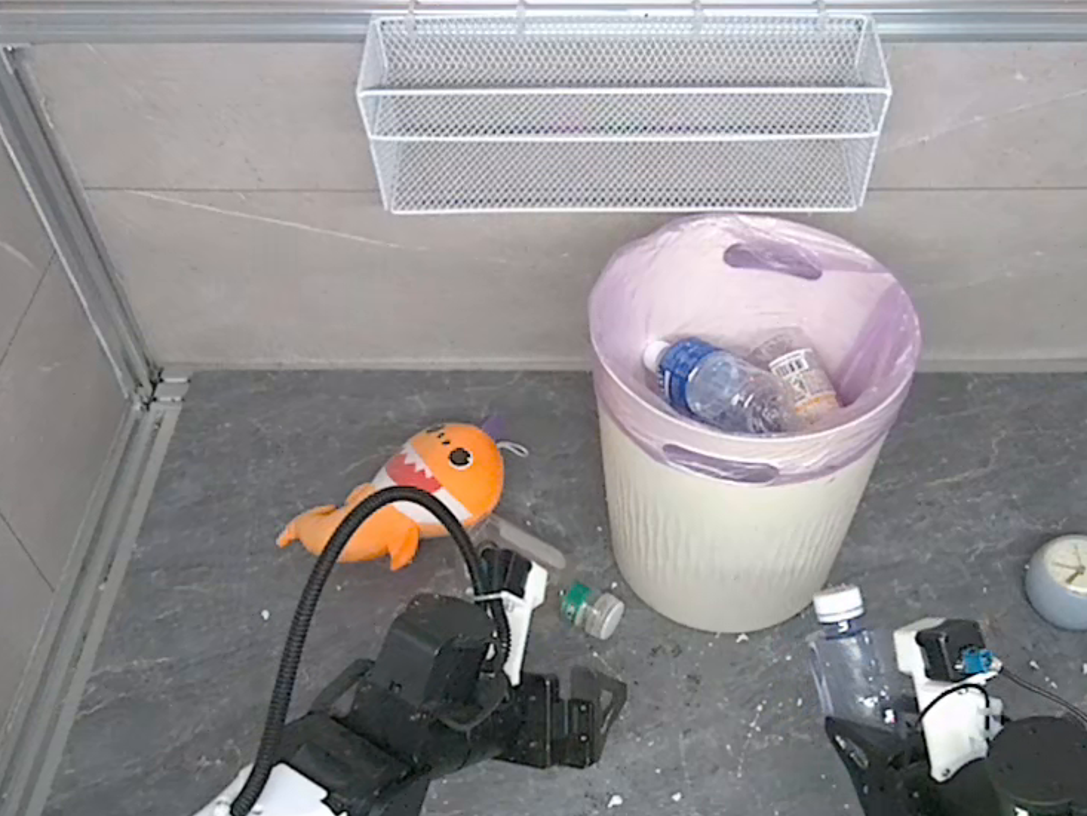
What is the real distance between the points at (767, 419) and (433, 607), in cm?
36.6
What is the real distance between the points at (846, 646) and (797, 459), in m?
0.142
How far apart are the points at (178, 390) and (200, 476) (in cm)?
14.4
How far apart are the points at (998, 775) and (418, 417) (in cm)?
78.1
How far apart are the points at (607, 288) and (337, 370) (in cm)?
47.5
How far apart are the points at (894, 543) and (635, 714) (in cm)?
32.3
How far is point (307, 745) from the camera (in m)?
0.611
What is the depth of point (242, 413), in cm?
119.3
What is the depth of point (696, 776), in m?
0.928
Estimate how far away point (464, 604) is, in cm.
68.1
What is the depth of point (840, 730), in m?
0.728
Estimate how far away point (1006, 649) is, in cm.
100.6
